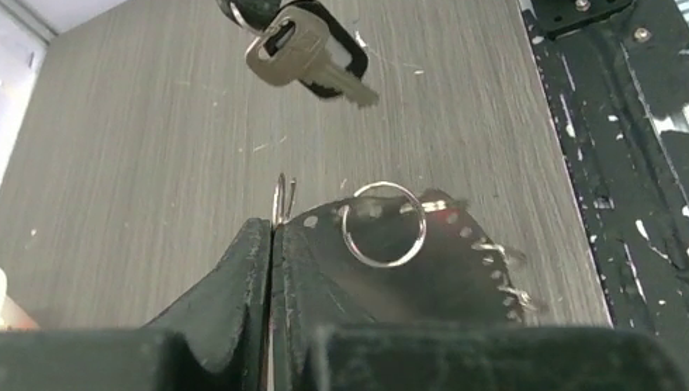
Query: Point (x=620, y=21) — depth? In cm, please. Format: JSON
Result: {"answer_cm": 48.8}
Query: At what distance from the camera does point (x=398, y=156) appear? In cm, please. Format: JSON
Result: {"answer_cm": 52.4}
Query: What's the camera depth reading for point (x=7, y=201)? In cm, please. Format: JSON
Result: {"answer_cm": 77.4}
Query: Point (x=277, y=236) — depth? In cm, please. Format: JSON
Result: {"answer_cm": 13.2}
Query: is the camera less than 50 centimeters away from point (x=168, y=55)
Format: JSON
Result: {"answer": false}
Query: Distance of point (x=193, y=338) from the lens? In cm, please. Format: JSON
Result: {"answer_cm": 7.8}
